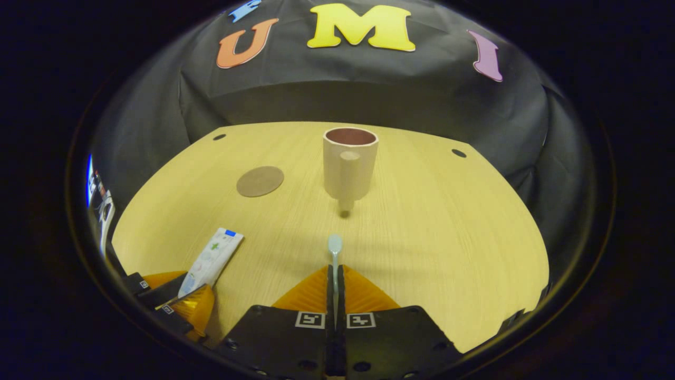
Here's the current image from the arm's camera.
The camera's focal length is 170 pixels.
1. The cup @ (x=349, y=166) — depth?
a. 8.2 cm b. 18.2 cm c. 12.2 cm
b
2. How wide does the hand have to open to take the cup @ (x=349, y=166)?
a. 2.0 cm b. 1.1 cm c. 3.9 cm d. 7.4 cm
d
